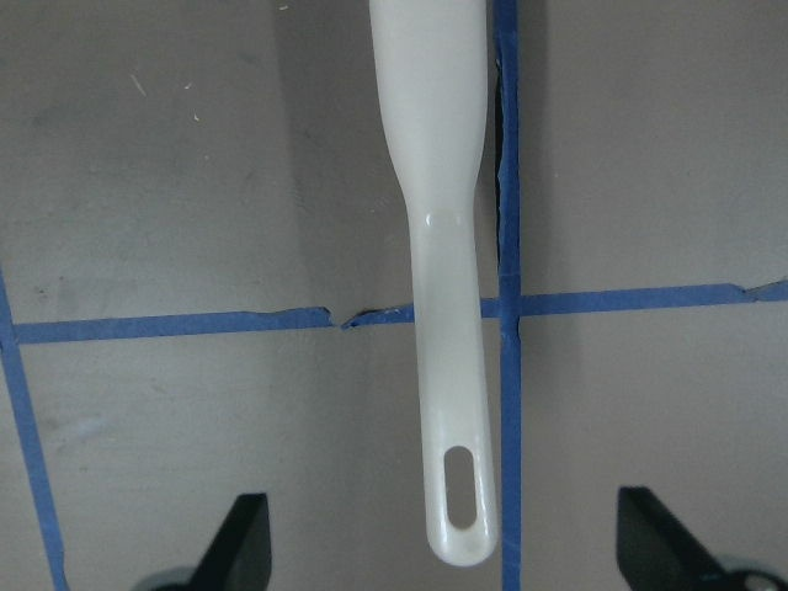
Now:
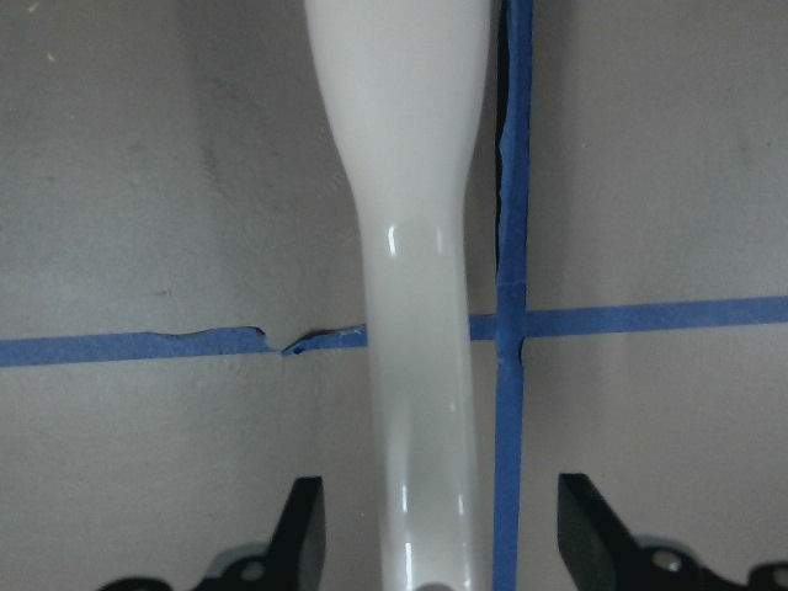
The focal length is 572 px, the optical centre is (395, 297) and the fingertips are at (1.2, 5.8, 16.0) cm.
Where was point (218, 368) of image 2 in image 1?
[294, 339]
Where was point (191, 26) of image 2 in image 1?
[290, 98]
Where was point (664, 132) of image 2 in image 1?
[613, 165]
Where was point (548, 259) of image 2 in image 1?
[535, 256]
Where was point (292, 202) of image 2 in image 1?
[353, 216]
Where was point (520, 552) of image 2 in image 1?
[522, 498]
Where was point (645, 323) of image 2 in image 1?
[609, 305]
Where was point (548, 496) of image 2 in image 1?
[542, 448]
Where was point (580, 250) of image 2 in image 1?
[558, 250]
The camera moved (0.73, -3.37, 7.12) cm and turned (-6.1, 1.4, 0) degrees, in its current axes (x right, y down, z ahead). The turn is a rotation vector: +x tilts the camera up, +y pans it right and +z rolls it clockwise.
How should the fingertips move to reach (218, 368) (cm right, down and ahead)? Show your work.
Same point in image 1: (294, 339)
Lens distortion: small
Corrected for the turn = (294, 339) rotated by (6.1, -1.4, 0) degrees = (280, 278)
Disparity in y = 278 − 368 = -90 px
Pixels from centre = 278 − 297 = -19 px
Depth = (focal length × move down − pixels from centre × move ahead) ÷ disparity = (572 × (-3.37) − (-19) × 7.12) ÷ (-90) = (-1927.64 − (-135.28)) ÷ (-90) = -1792.36 ÷ (-90) = 19.9 cm
Right of the camera = (x − centre x) × depth ÷ focal length = (218 − 395) × 19.9 ÷ 572 = -6.2 cm
Down from the camera = (y − centre y) × depth ÷ focal length = (368 − 297) × 19.9 ÷ 572 = 2.5 cm
Offset = (right, down, depth) − fingertips = (-6.2, 2.5, 19.9) − (1.2, 5.8, 16.0) = (-7.4, -3.3, 3.9) cm
Between the fingers? no
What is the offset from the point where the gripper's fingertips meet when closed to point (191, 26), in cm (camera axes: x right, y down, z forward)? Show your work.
Same point in image 1: (290, 98)
Lens distortion: small
Corrected for the turn = (290, 98) rotated by (6.1, -1.4, 0) degrees = (270, 26)
Disparity in x = 270 − 191 = 79 px
Pixels from centre = 270 − 395 = -125 px
Depth = (focal length × move right − pixels from centre × move ahead) ÷ disparity = (572 × 0.73 − (-125) × 7.12) ÷ 79 = (417.56 − (-890)) ÷ 79 = 1307.56 ÷ 79 = 16.6 cm
Right of the camera = (x − centre x) × depth ÷ focal length = (191 − 395) × 16.6 ÷ 572 = -5.9 cm
Down from the camera = (y − centre y) × depth ÷ focal length = (26 − 297) × 16.6 ÷ 572 = -7.9 cm
Offset = (right, down, depth) − fingertips = (-5.9, -7.9, 16.6) − (1.2, 5.8, 16.0) = (-7.1, -13.7, 0.6) cm
Between the fingers? no
